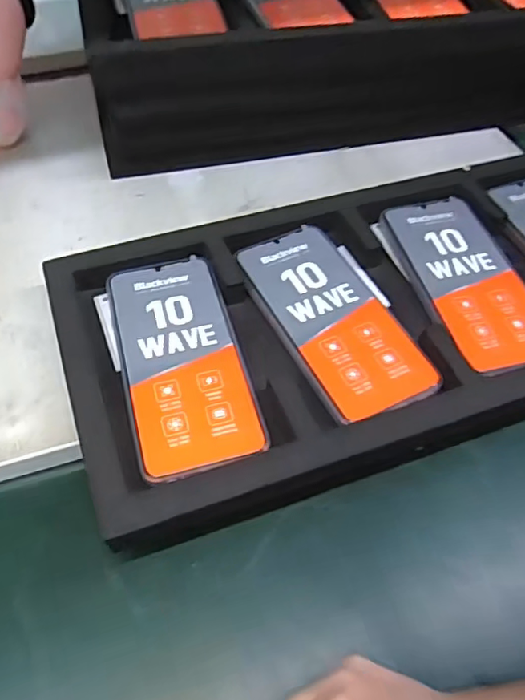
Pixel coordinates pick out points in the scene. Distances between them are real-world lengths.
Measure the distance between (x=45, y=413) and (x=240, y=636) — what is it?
187 millimetres

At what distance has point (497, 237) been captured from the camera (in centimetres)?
46.2

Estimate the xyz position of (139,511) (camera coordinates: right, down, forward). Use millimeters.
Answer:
(-69, 90, 310)

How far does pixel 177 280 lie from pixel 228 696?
0.270 meters

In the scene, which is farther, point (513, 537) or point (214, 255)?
point (214, 255)

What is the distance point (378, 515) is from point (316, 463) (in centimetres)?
6.0

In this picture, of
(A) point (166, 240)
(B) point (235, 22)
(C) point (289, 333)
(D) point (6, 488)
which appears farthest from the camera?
(B) point (235, 22)

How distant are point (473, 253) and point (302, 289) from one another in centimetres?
14.2

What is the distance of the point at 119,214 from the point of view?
1.622ft

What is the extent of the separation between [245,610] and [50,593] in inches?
4.44

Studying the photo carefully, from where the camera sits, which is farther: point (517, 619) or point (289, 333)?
point (289, 333)

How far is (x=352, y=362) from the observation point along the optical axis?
14.98 inches

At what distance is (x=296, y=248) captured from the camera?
44.1 cm

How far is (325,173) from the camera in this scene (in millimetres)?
536

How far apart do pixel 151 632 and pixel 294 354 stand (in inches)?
7.51

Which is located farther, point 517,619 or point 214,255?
point 214,255

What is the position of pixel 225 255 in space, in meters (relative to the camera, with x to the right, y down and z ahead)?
(-0.029, -0.072, 0.427)

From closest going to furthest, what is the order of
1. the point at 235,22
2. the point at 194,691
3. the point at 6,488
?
the point at 194,691 → the point at 6,488 → the point at 235,22

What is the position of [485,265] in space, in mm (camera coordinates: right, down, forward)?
(172, -65, 439)

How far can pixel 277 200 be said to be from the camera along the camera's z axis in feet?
1.691

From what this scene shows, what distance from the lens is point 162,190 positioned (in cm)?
51.4

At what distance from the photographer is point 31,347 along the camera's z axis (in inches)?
15.80

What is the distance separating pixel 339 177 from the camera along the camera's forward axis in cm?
53.3
